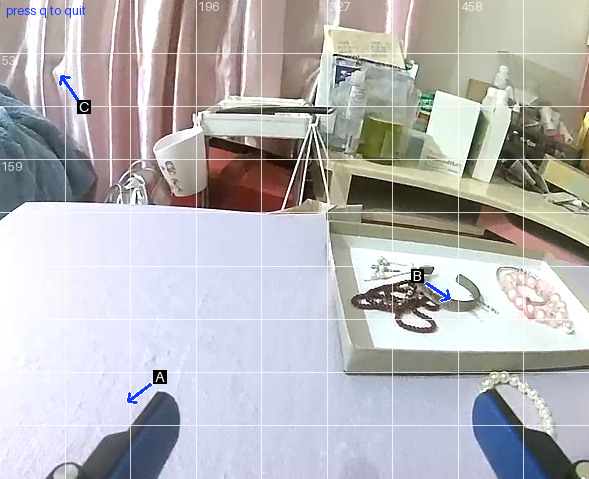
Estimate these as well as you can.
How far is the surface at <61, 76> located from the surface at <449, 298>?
121.4 cm
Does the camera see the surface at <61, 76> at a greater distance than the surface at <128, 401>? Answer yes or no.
Yes
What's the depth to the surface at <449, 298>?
31.1 cm
